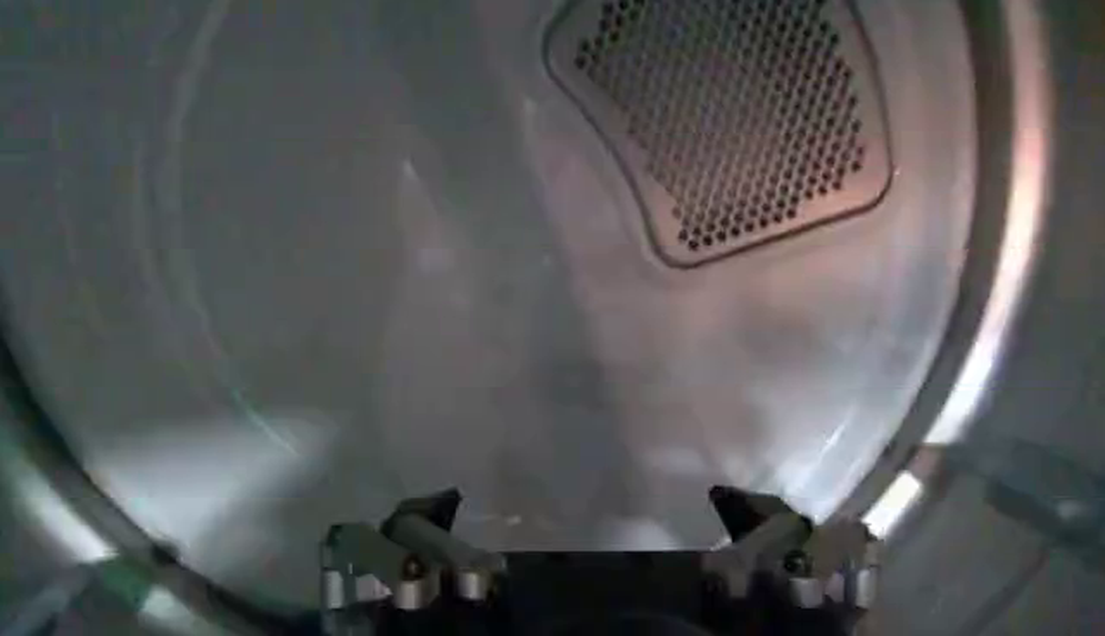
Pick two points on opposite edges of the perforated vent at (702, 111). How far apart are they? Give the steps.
Real size ≈ 16.6 cm
Opposite edges: (607, 143), (873, 55)
Size in pixels = √((873 - 607)² + (143 - 55)²) = 280 px
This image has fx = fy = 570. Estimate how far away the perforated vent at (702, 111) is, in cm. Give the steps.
Distance = focal length × real size / size in pixels = 570 × 16.6 / 280 = 33.8 cm
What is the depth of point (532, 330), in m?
0.38
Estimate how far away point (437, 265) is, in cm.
36.8
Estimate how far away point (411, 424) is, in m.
0.39
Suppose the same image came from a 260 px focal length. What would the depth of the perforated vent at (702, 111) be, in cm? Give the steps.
Distance = focal length × real size / size in pixels = 260 × 16.6 / 280 = 15.4 cm
